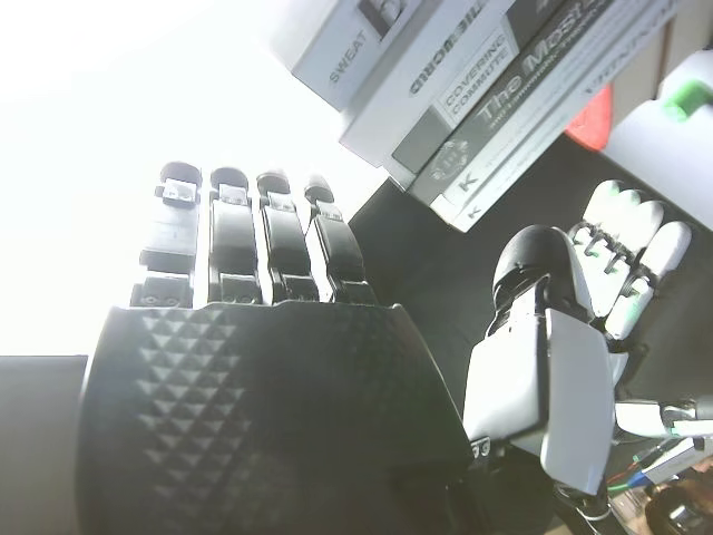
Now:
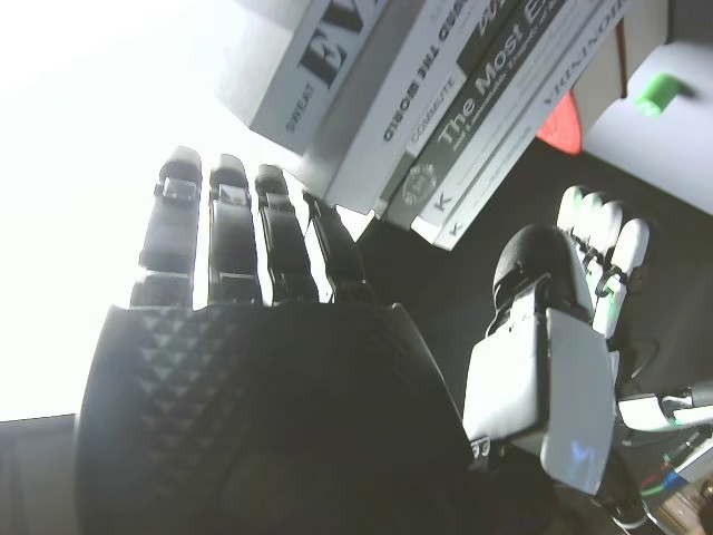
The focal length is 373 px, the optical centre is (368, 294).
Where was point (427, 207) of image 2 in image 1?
[451, 186]
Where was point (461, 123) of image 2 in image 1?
[503, 100]
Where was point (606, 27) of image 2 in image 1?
[658, 22]
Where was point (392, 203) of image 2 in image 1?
[419, 176]
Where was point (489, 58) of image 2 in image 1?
[545, 34]
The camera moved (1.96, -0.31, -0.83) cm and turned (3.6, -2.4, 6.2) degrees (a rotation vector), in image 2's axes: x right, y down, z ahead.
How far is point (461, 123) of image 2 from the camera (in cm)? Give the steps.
Same point in image 1: (503, 100)
Lens distortion: small
Corrected for the turn = (503, 100) rotated by (-3.6, 2.4, -6.2) degrees = (496, 112)
Disparity in x = 496 − 461 = 35 px
Pixels from centre = 496 − 368 = 128 px
Depth = (focal length × move right − pixels from centre × move ahead) / disparity = (373 × 1.96 − 128 × (-0.83)) / 35 = (731.08 − (-106.24)) / 35 = 837.32 / 35 = 23.9 cm
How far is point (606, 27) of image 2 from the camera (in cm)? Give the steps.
Same point in image 1: (658, 22)
Lens distortion: too large to triangulate
Depth ≈ 25.9 cm
